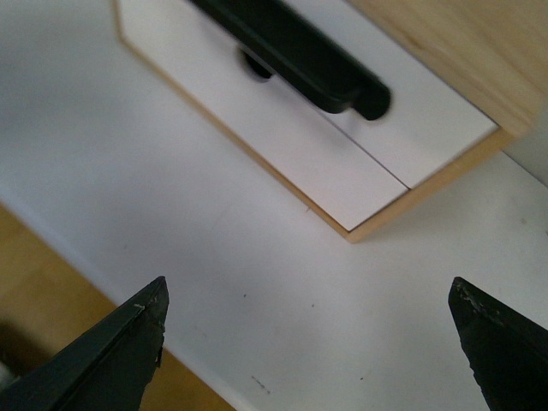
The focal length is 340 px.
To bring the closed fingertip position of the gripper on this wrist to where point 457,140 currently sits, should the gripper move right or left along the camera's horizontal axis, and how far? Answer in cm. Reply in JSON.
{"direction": "right", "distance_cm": 10.7}

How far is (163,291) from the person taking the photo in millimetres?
96

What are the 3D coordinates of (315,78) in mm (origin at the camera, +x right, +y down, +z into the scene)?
(26, -84, 217)

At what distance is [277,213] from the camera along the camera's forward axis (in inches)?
14.13

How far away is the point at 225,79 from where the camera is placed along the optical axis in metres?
0.315

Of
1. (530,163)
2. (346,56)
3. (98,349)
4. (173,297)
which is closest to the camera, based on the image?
(98,349)

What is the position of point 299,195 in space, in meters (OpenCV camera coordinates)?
(0.027, -0.015, 0.369)

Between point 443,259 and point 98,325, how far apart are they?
0.404 m

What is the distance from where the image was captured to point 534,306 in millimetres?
411

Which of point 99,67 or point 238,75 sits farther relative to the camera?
point 99,67

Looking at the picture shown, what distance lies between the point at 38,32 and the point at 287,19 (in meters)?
0.306

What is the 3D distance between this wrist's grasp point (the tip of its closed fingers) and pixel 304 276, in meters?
0.244

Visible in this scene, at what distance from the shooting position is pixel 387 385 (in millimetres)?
319

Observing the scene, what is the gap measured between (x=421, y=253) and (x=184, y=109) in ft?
1.038

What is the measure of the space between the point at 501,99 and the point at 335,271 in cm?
21.6

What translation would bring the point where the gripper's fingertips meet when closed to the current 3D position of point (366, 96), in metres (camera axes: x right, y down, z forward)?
(0.053, -0.098, 0.125)

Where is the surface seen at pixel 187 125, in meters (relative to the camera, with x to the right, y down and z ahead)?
(-0.095, -0.092, 0.371)

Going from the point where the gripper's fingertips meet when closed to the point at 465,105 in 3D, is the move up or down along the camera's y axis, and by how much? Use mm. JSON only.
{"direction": "up", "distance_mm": 83}

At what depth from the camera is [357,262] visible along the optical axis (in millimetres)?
364

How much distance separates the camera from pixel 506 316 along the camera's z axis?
81mm

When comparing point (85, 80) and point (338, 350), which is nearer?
point (338, 350)

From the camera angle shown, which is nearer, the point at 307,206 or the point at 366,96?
the point at 366,96

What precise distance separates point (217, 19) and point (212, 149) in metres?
0.155

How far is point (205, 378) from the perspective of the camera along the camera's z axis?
0.914ft

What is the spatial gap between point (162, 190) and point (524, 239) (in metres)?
0.467

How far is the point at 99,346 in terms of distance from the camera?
0.070 meters

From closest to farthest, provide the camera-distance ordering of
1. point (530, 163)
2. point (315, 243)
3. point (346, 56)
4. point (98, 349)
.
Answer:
point (98, 349)
point (346, 56)
point (315, 243)
point (530, 163)
